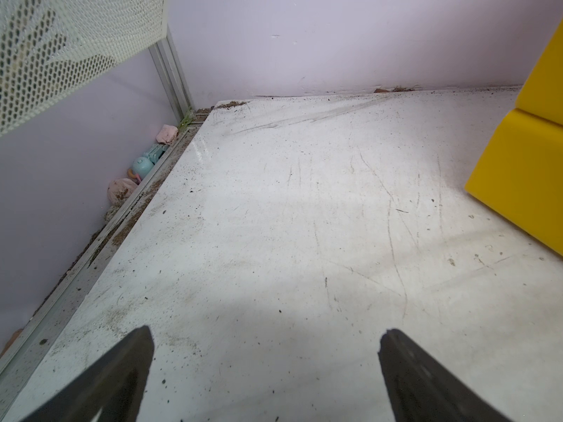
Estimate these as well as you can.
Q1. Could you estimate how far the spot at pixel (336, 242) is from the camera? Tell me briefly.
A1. Close to 21.0 cm.

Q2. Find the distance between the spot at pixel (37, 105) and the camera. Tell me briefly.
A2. Maybe 13.3 cm.

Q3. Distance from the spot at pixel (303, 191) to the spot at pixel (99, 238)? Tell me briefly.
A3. Roughly 24.4 cm in a straight line.

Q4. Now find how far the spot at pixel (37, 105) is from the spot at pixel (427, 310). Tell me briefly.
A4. 27.6 cm or so.

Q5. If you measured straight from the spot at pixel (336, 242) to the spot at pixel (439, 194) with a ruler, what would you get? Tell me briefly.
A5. My estimate is 11.3 cm.

